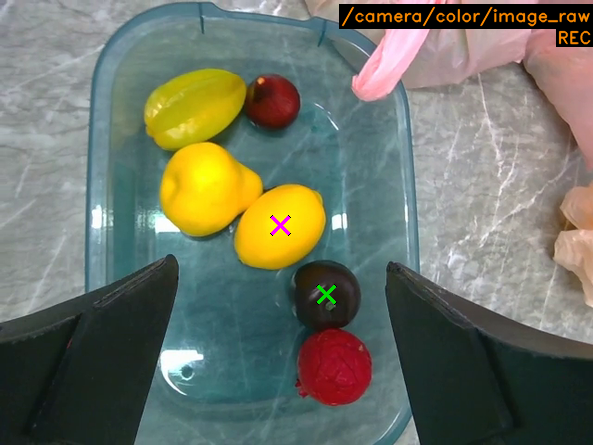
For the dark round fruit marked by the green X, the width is 58 mm.
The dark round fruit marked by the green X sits 306 mm from the camera.
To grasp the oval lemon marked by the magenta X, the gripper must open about 77 mm.
